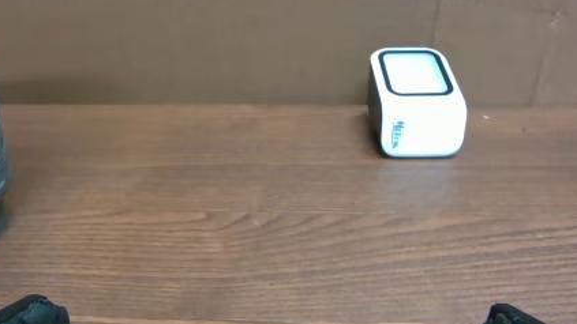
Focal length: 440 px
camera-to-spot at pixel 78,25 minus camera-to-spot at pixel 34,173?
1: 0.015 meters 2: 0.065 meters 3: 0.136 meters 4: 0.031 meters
3
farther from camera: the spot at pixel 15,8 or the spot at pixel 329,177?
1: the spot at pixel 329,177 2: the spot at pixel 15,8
2
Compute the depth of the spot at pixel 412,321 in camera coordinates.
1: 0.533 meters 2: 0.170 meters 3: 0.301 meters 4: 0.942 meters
3
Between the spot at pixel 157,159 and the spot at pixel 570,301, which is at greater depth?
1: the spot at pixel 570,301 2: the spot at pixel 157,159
2
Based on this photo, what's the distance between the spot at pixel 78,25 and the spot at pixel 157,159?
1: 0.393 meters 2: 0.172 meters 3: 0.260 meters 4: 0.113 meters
3
